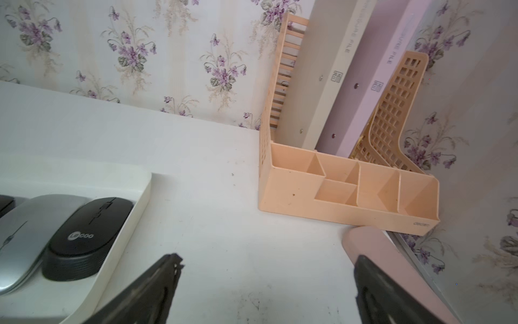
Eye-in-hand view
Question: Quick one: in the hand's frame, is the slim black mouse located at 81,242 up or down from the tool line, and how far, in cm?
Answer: down: 6.7 centimeters

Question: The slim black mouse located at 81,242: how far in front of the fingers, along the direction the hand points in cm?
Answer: about 6.9 centimeters

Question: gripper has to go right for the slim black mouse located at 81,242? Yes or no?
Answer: no

